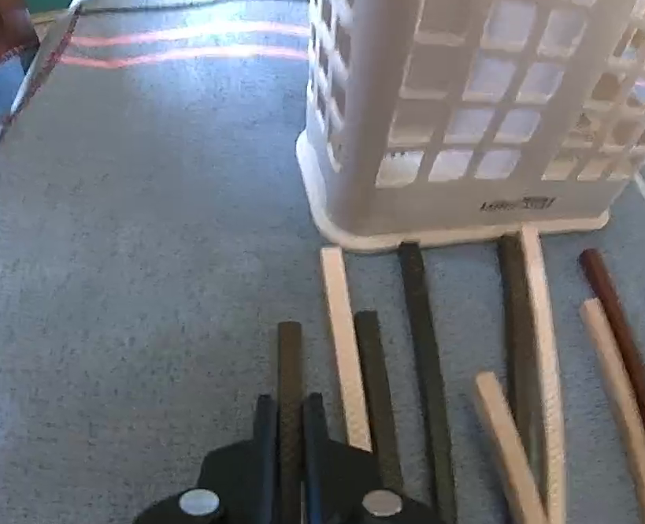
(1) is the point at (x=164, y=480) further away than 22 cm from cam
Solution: No.
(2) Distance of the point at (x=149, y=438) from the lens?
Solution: 11.3 cm, roughly.
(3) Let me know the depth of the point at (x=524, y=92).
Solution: The depth is 11.5 cm.
